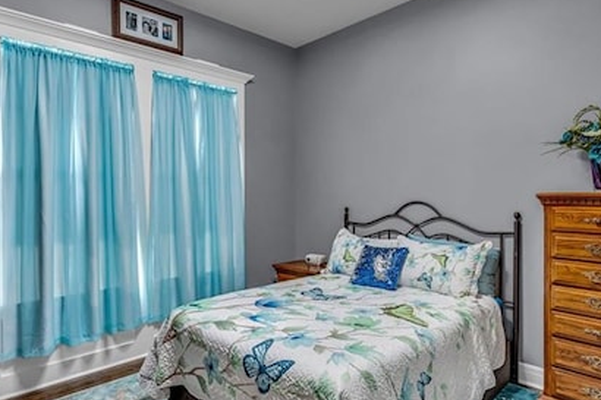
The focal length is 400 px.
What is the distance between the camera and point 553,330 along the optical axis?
2.39 meters

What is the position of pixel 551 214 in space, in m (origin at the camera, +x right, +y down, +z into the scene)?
(1.44, 0.08, 2.41)

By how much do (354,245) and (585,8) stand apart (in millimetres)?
2217

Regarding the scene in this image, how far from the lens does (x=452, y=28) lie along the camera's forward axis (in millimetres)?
3224

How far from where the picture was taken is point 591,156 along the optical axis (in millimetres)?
2376

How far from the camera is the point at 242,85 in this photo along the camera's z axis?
391 centimetres

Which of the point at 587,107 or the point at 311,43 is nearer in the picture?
the point at 587,107

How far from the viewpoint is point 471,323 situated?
2.33 meters

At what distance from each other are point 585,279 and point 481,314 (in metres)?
0.57

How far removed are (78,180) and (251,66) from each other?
6.73ft

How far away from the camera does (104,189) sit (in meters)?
2.92

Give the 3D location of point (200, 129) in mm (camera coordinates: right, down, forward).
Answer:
(-914, -635, 3561)

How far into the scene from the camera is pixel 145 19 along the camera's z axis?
319cm

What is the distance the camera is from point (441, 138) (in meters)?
3.29

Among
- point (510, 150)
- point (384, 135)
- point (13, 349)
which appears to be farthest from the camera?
point (384, 135)

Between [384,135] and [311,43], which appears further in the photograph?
[311,43]

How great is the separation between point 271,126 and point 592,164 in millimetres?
2789

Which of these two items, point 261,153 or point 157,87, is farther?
point 261,153

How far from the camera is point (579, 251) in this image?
2309 mm

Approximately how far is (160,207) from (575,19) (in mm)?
3222

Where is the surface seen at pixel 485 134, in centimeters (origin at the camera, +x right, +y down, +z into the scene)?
(136, -49, 305)

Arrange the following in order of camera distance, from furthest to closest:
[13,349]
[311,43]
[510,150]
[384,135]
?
[311,43]
[384,135]
[510,150]
[13,349]

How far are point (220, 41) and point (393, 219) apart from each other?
2.30 m
